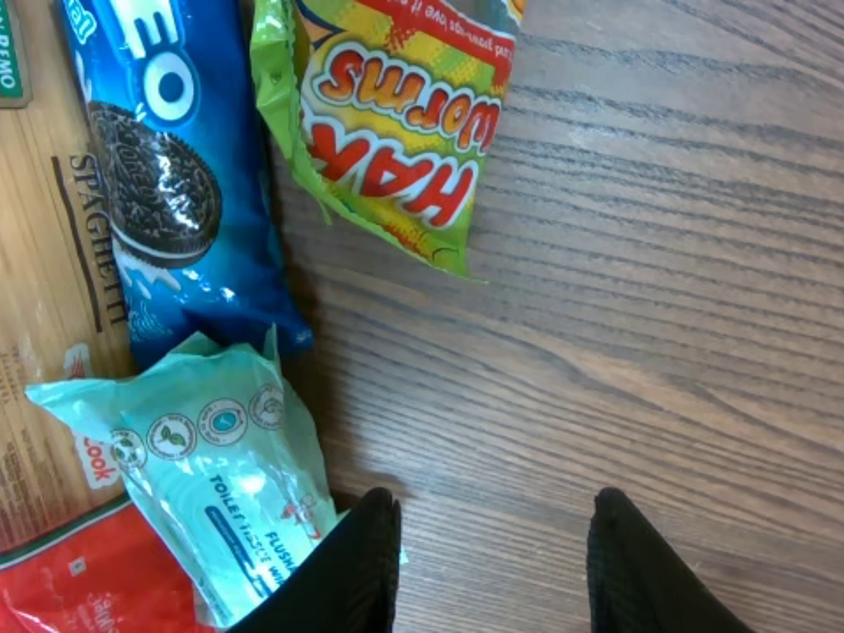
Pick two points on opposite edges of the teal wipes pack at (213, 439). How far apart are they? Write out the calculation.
True size ≈ 5.9 cm
Endpoints: (136, 502), (286, 380)
Size in the image = √((286 - 136)² + (502 - 380)²) = 193 px
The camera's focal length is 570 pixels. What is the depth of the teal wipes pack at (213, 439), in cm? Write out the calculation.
Depth = focal length · true size / size in the image = 570 · 5.9 / 193 = 17.4 cm
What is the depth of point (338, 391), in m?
0.224
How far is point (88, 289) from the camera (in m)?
0.178
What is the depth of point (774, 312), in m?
0.226
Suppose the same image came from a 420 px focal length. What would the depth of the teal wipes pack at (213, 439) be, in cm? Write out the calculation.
Depth = focal length · true size / size in the image = 420 · 5.9 / 193 = 12.8 cm
